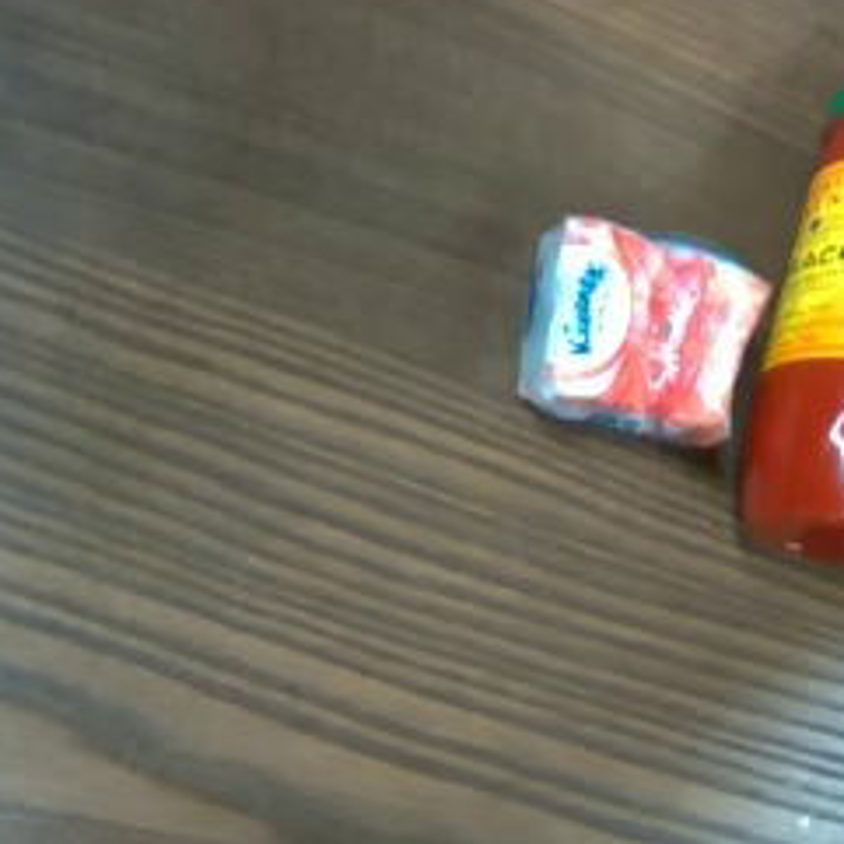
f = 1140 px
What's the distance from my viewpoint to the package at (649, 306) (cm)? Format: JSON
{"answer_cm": 33.5}
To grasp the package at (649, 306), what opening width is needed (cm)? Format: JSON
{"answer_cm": 6.5}
